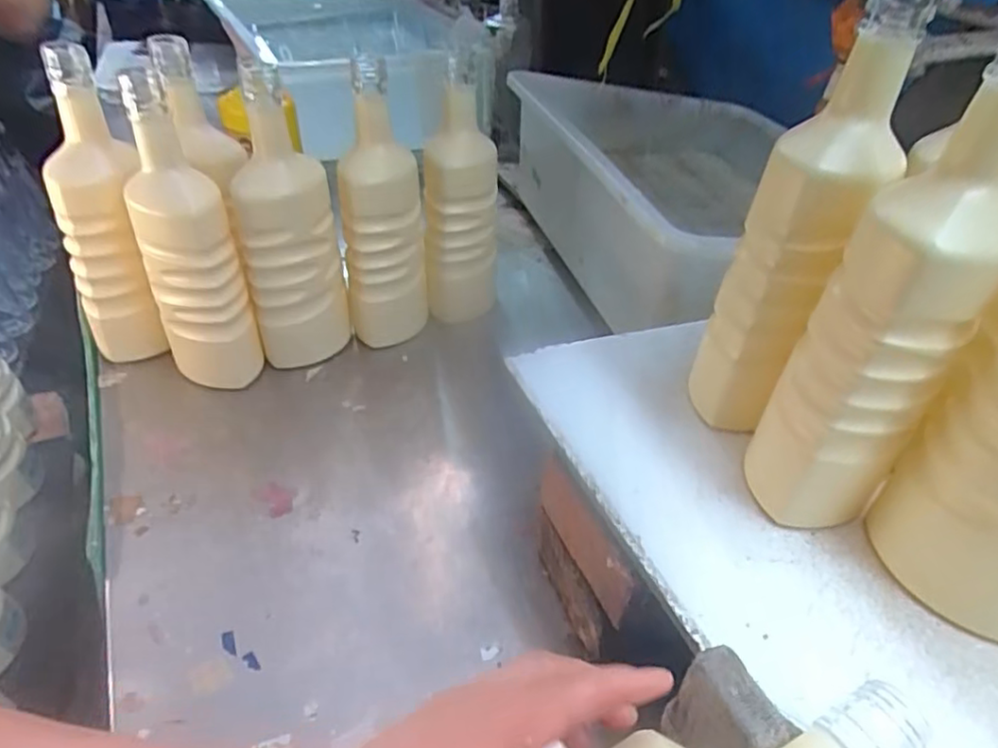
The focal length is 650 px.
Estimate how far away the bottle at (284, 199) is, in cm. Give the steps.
Edges: (255, 63), (311, 366)
Physical span ≈ 28.6 cm
Span in pixels = √((311 − 255)² + (366 − 63)²) = 308 px
Depth = focal length × physical span / span in pixels = 650 × 28.6 / 308 = 60.4 cm
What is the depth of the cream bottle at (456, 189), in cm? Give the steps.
Edges: (459, 56), (458, 323)
Physical span ≈ 27.6 cm
Span in pixels = √((459 − 458)² + (323 − 56)²) = 267 px
Depth = focal length × physical span / span in pixels = 650 × 27.6 / 267 = 67.2 cm
